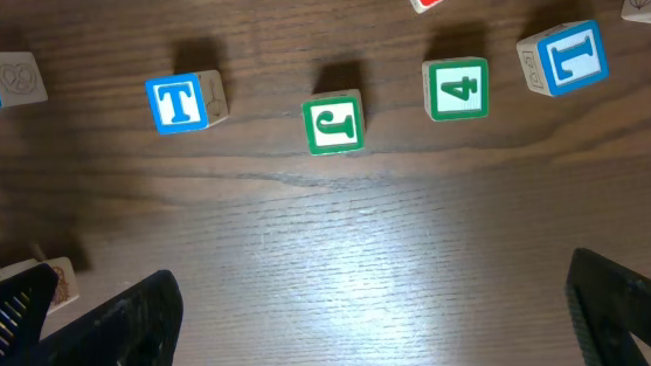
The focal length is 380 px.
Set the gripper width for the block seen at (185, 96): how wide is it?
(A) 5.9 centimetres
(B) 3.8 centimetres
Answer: (B) 3.8 centimetres
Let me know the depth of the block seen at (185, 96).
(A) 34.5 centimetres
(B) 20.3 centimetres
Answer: (B) 20.3 centimetres
